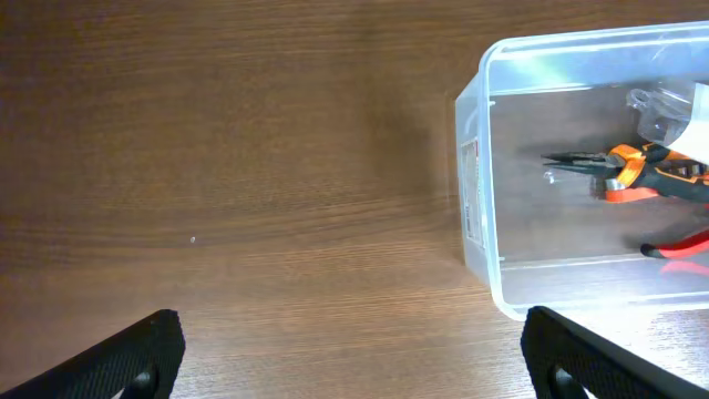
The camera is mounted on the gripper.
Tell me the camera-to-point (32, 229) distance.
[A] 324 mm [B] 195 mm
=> [A] 324 mm
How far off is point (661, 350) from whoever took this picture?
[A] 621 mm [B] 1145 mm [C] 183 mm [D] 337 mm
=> [D] 337 mm
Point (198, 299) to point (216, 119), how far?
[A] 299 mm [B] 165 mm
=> [B] 165 mm
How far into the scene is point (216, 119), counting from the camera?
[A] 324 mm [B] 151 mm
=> [A] 324 mm
